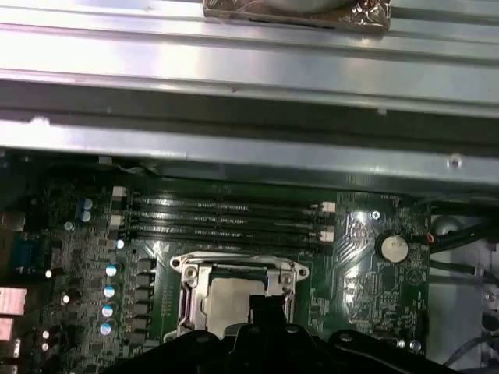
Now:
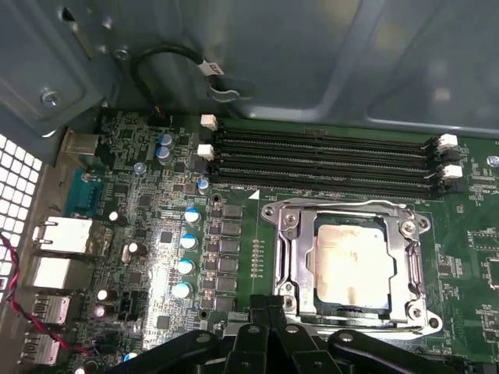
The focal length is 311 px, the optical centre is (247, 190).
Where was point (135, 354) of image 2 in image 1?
[75, 372]
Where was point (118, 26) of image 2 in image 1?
[13, 151]
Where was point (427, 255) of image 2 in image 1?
[302, 298]
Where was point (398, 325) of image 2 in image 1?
hidden
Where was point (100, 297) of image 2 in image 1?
[44, 336]
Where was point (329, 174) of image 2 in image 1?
[227, 231]
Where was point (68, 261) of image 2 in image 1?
[12, 319]
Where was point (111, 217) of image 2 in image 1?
[47, 275]
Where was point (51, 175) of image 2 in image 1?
out of view
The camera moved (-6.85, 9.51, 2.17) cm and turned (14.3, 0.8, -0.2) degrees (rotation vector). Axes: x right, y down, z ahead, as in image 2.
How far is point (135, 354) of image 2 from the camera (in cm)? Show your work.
Same point in image 1: (75, 372)
Lens distortion: small
Without the rotation = (75, 372) rotated by (-14.3, -0.8, 0.2) degrees = (31, 499)
Parallax in y = 499 - 354 = 145 px
Pixels from centre = 499 - 190 = 309 px
Depth = (focal length · move down - pixels from centre · move ahead) / parallax = (311 · 9.51 - 309 · 2.17) / 145 = (2957.61 - 670.53) / 145 = 2287.08 / 145 = 15.8 cm
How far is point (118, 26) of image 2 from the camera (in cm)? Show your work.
Same point in image 1: (13, 151)
Lens distortion: small
Without the rotation = (13, 151) rotated by (-14.3, -0.8, 0.2) degrees = (6, 228)
Parallax in y = 228 - 26 = 202 px
Pixels from centre = 228 - 190 = 38 px
Depth = (focal length · move down - pixels from centre · move ahead) / parallax = (311 · 9.51 - 38 · 2.17) / 202 = (2957.61 - 82.46) / 202 = 2875.15 / 202 = 14.2 cm
